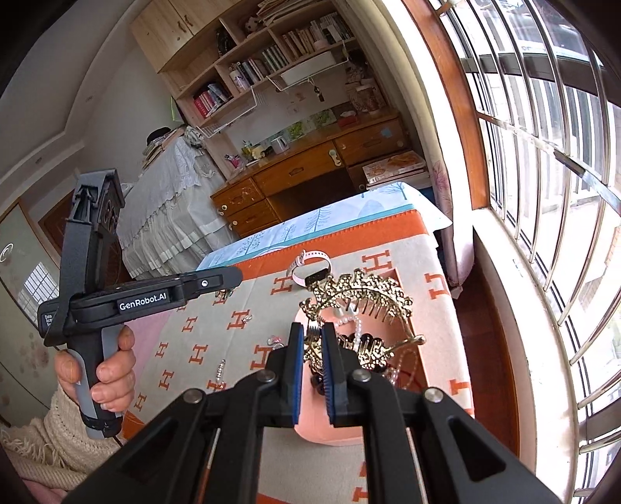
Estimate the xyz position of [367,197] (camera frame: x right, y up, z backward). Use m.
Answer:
(0.131, 0.162, -0.526)

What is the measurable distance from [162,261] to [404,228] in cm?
187.6

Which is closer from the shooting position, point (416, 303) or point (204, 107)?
point (416, 303)

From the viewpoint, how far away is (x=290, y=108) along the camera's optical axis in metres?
1.374

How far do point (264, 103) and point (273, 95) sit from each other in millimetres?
91

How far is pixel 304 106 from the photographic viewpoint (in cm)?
134.8

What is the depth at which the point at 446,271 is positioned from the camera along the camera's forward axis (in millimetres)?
858

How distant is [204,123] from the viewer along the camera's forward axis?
1.258 m

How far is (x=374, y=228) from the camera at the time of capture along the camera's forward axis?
421mm

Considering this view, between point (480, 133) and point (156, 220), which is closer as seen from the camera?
point (480, 133)

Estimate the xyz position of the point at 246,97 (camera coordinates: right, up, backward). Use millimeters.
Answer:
(-414, 1077, -1184)

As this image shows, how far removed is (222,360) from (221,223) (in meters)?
1.342

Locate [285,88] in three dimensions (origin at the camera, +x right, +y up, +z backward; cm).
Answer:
(-14.2, 99.3, -104.2)

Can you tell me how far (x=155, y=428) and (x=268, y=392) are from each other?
41mm

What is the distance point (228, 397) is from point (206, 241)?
1584 millimetres

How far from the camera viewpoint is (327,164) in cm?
110.4

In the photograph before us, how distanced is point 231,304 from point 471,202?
0.941 m

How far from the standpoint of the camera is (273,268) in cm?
49.0

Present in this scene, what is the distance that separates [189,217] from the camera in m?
1.390

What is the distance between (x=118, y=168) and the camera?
70.93 inches

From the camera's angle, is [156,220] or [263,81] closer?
[263,81]

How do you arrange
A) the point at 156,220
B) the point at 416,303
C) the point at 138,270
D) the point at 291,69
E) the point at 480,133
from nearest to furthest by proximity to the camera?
1. the point at 416,303
2. the point at 480,133
3. the point at 291,69
4. the point at 156,220
5. the point at 138,270

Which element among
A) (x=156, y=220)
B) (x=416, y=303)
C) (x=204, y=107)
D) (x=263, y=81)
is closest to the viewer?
(x=416, y=303)
